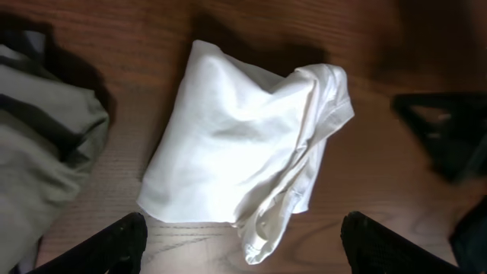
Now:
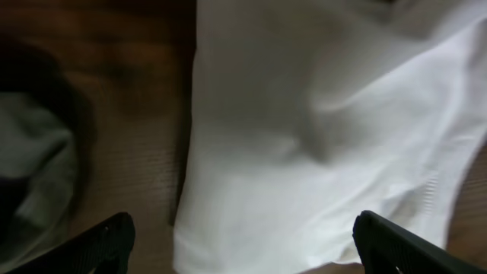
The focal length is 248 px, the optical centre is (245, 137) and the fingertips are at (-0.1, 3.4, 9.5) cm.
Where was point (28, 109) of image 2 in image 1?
[92, 99]
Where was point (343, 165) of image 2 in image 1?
[249, 150]
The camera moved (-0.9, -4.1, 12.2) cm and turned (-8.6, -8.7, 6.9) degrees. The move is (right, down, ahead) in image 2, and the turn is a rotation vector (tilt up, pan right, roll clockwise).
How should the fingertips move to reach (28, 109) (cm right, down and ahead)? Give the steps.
Same point in image 1: (92, 99)
Lens distortion: small
Without the rotation = (92, 99) rotated by (8.6, 8.7, -6.9) degrees = (131, 80)
Disparity in x = 131 - 28 = 103 px
Pixels from centre = 131 - 245 = -114 px
Depth = (focal length * move right - pixels from centre * move ahead) / disparity = (248 * (-0.9) - (-114) * 12.2) / 103 = (-223.2 - (-1390.8)) / 103 = 1167.6 / 103 = 11.3 cm
Right of the camera = (x - centre x) * depth / focal length = (28 - 245) * 11.3 / 248 = -9.9 cm
Down from the camera = (y - centre y) * depth / focal length = (109 - 137) * 11.3 / 248 = -1.3 cm
Offset = (right, down, depth) - fingertips = (-9.9, -1.3, 11.3) - (-0.1, 3.4, 9.5) = (-9.8, -4.7, 1.8) cm
Between the fingers? no
